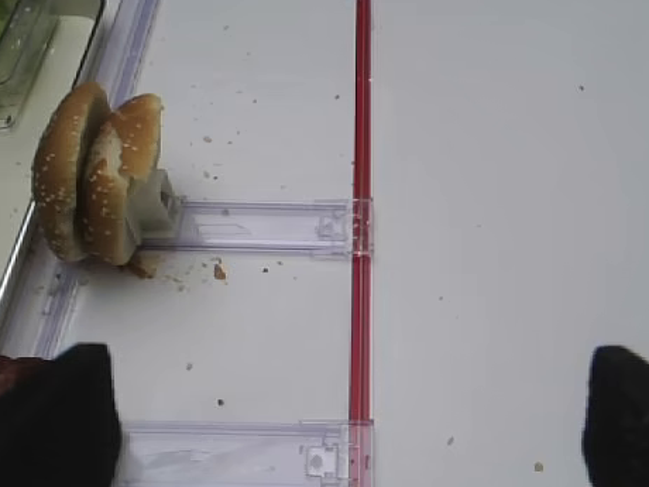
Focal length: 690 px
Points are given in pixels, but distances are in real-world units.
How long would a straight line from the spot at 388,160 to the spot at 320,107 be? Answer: approximately 0.064 meters
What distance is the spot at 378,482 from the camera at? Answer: approximately 0.331 meters
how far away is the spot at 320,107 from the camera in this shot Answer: approximately 0.467 meters
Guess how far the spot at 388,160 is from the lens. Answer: approximately 0.440 meters
